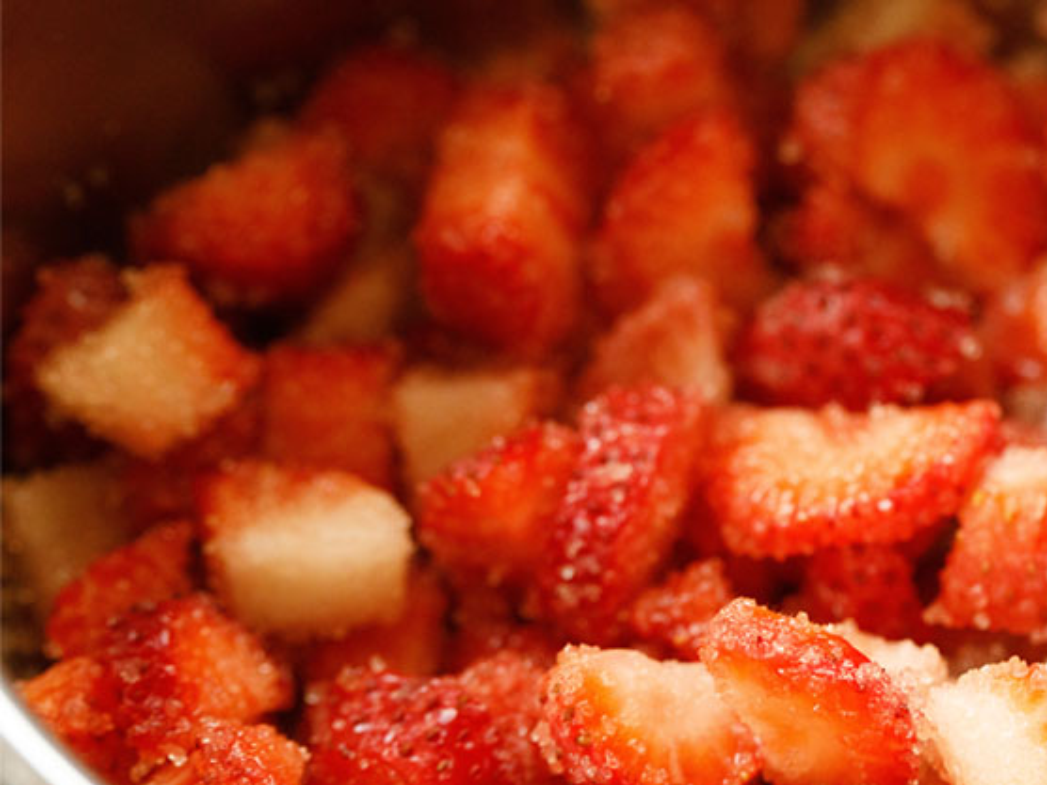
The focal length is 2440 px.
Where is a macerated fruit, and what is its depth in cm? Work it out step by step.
Position in the image: (840, 473)
Edges: (708, 496), (991, 447)
Apparent span = √((991 - 708)² + (496 - 447)²) = 287 px
True span ≈ 3.3 cm
Depth = focal length × true span / apparent span = 2440 × 3.3 / 287 = 28.1 cm
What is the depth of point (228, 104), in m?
0.33
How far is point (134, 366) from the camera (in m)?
0.29
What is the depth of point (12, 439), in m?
0.30
